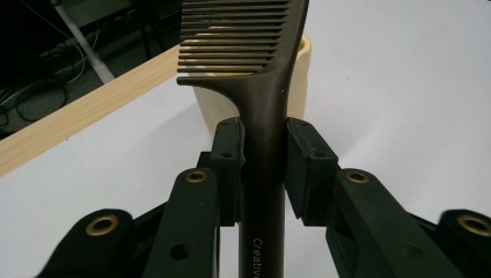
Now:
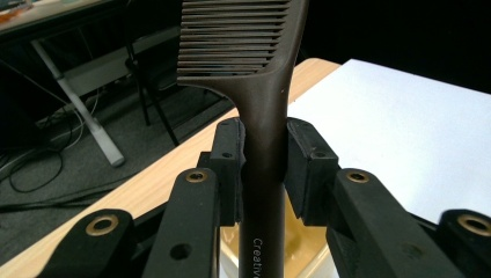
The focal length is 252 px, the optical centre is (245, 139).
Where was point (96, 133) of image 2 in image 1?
[98, 68]
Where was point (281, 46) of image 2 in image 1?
moved
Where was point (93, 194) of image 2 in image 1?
hidden
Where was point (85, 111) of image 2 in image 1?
[86, 44]
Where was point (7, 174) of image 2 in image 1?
[14, 104]
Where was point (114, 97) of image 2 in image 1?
[115, 34]
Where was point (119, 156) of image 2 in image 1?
hidden
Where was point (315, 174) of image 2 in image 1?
on the gripper
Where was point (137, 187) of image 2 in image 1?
[132, 78]
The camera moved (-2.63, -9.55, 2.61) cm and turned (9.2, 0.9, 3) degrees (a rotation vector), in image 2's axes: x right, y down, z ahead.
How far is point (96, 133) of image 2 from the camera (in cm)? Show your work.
Same point in image 1: (98, 68)
Lens distortion: small
With the camera's turn undone = (98, 68) rotated by (-9.2, -0.9, -3) degrees = (95, 117)
Parallax in y = 117 - 133 = -16 px
Pixels from centre = 117 - 139 = -22 px
Depth = (focal length * move down - pixels from centre * move ahead) / parallax = (252 * (-9.55) - (-22) * 2.61) / (-16) = (-2406.6 - (-57.42)) / (-16) = -2349.18 / (-16) = 146.8 cm
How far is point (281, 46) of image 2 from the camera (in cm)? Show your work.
Same point in image 1: it moved, so can't triangulate
Estimated depth: about 9.6 cm
